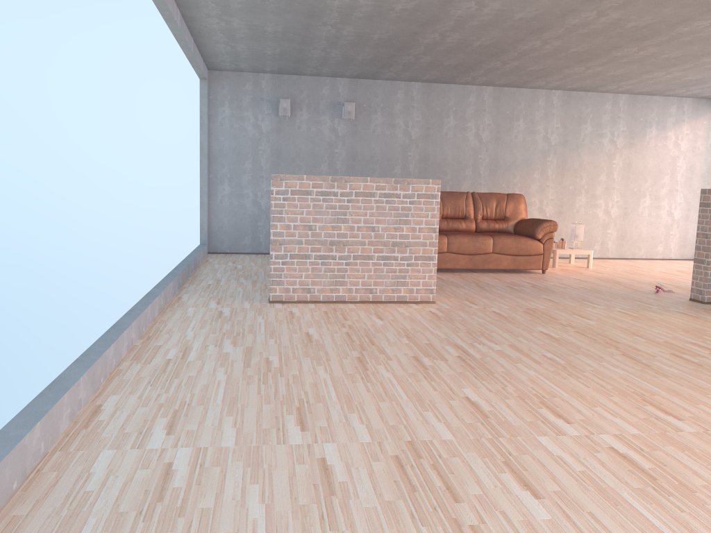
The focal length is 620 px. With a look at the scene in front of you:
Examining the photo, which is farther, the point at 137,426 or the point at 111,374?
the point at 111,374

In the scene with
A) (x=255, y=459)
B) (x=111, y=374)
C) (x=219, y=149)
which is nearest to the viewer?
(x=255, y=459)

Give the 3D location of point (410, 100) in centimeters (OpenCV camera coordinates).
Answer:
(77, -234, 869)

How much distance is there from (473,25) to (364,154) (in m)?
3.28

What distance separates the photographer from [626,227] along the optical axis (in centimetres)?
942

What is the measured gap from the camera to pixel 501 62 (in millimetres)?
7160

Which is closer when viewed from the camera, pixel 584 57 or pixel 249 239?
pixel 584 57

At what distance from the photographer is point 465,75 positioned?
26.4 ft

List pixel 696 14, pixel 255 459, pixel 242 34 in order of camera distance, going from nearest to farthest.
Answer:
pixel 255 459 < pixel 696 14 < pixel 242 34

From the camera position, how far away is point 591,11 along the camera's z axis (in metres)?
5.08

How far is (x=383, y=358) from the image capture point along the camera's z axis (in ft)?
11.6

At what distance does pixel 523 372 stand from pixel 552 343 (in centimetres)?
75

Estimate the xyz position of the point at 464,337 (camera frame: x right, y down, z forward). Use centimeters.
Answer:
(72, 47, 410)

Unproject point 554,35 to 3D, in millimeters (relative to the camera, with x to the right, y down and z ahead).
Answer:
(1905, -2210, 5895)

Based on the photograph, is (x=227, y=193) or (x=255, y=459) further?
(x=227, y=193)

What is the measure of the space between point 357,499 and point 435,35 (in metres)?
5.14

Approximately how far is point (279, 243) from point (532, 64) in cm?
410

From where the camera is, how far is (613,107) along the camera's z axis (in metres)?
9.14

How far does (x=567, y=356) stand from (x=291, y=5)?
11.8 feet

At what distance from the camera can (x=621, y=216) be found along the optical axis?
9.39 metres

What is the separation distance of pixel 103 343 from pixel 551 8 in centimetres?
427

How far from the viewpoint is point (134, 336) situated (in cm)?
367

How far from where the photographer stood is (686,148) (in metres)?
9.40
